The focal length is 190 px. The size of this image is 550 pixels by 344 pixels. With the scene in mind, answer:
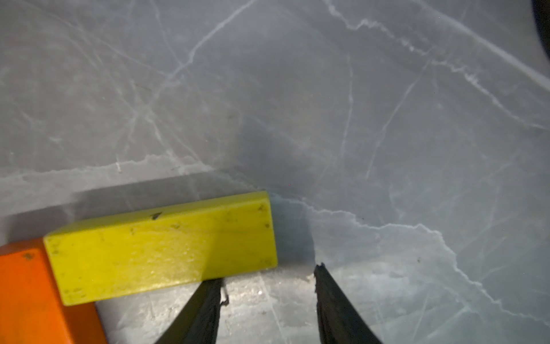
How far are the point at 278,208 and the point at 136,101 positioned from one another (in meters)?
0.080

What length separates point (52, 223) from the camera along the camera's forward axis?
3.54 inches

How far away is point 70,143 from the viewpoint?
0.087m

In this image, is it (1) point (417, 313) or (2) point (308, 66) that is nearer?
(2) point (308, 66)

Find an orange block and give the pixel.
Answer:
(27,292)

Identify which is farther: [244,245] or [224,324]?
[224,324]

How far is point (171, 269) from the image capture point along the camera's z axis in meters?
0.080

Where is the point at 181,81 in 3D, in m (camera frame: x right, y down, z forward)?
(-0.040, -0.037, 0.087)

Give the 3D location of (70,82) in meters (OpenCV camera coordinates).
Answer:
(-0.087, -0.035, 0.084)

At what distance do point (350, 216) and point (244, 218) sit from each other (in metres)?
0.058

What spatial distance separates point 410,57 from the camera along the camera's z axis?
9.4 centimetres

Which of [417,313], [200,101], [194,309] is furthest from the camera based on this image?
[417,313]

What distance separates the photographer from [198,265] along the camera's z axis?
8.0cm

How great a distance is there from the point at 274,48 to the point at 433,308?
16.1 centimetres

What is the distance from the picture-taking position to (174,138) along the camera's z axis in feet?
0.295

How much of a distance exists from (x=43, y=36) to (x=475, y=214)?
0.739 feet

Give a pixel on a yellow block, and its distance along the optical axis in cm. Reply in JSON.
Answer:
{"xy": [160, 250], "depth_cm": 7.9}

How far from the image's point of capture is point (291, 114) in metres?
0.093

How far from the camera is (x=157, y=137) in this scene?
0.089m
